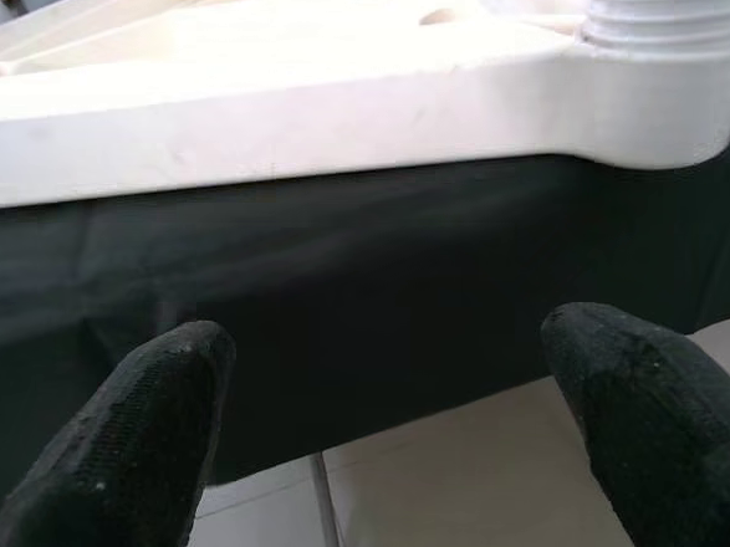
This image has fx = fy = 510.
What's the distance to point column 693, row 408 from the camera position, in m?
0.063 m
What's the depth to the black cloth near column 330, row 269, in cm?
17.7 cm
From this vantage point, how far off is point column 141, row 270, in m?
0.174 m
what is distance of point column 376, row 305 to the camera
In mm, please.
186 mm
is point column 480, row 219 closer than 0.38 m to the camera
yes
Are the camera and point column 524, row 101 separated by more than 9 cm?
yes
